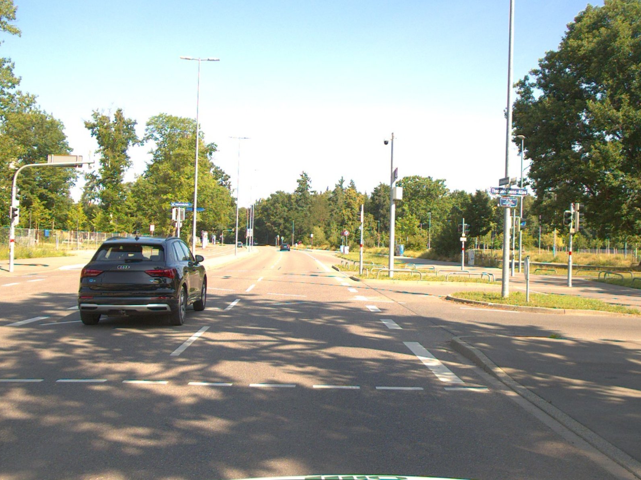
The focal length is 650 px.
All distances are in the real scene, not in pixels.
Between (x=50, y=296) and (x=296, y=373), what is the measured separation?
502 inches

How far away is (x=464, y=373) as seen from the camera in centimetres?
777

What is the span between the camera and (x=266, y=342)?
9909 mm

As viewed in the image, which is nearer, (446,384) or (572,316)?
(446,384)

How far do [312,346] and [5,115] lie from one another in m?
47.6

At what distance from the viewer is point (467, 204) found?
199 feet

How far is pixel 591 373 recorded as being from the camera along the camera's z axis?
7653 millimetres

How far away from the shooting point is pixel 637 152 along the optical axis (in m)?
45.9

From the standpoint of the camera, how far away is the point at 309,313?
1412 cm

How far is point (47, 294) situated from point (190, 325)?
9.03 meters

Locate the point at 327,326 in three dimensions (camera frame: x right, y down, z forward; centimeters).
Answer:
(13, 152, 1201)

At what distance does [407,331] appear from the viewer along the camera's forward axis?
11571mm

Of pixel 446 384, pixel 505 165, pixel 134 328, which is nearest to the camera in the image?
pixel 446 384

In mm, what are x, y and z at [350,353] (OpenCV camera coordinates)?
(426, 1517, 9114)

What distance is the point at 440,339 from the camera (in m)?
10.7

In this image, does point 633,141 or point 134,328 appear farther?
point 633,141

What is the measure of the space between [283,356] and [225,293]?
36.8 feet

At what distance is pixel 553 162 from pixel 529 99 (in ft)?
26.9

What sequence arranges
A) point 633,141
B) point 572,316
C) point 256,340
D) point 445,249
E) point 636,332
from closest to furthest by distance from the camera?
1. point 256,340
2. point 636,332
3. point 572,316
4. point 633,141
5. point 445,249

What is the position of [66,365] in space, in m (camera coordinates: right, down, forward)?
(-3.09, 1.45, 7.87)

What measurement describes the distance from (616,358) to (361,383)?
3796 millimetres

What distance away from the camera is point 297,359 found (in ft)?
28.1

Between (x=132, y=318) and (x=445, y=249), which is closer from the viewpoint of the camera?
(x=132, y=318)
